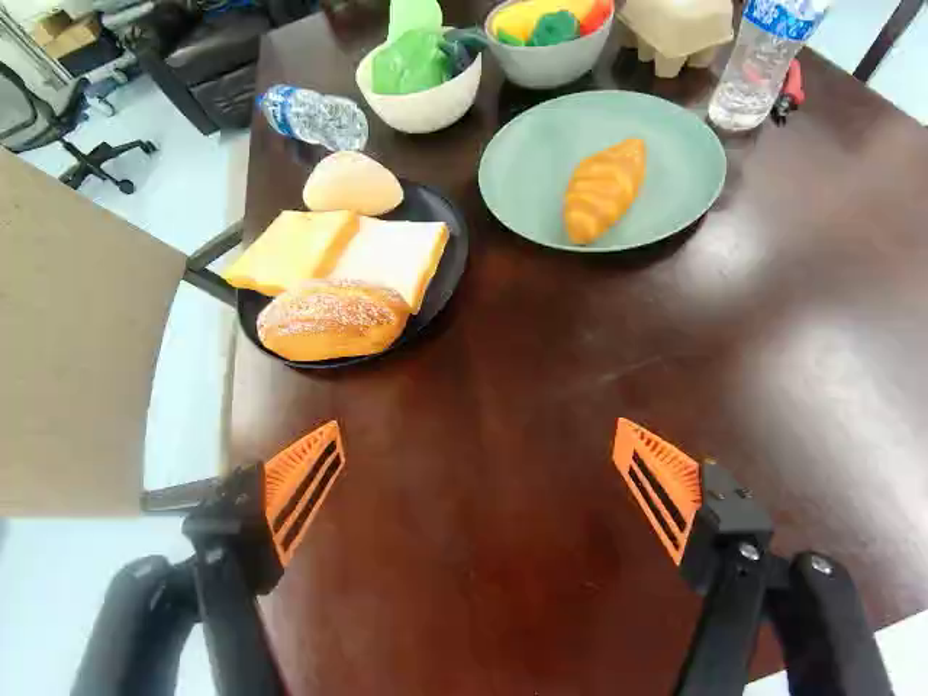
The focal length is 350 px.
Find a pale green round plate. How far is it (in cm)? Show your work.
Pixel: (518, 186)
Endpoints: (477, 171), (725, 171)
Size in the image = 725 - 477 = 248 px
Physical size ~ 25.5 cm
Depth = focal length * physical size / size in the image = 350 * 25.5 / 248 = 36.0 cm
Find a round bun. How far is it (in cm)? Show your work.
Pixel: (354, 183)
Endpoints: (308, 180), (401, 185)
Size in the image = sqrt((401 - 308)**2 + (185 - 180)**2) = 93 px
Physical size ~ 9.9 cm
Depth = focal length * physical size / size in the image = 350 * 9.9 / 93 = 37.3 cm
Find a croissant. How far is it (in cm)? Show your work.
Pixel: (606, 189)
Endpoints: (579, 163), (625, 209)
Size in the image = sqrt((625 - 579)**2 + (209 - 163)**2) = 65 px
Physical size ~ 6.5 cm
Depth = focal length * physical size / size in the image = 350 * 6.5 / 65 = 35.0 cm
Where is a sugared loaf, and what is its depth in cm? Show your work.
Pixel: (335, 321)
Endpoints: (258, 327), (406, 311)
Size in the image = sqrt((406 - 258)**2 + (327 - 311)**2) = 149 px
Physical size ~ 12.3 cm
Depth = focal length * physical size / size in the image = 350 * 12.3 / 149 = 28.9 cm
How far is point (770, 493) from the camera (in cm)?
23.2
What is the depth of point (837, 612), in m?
0.09
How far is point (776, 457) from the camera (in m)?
0.24
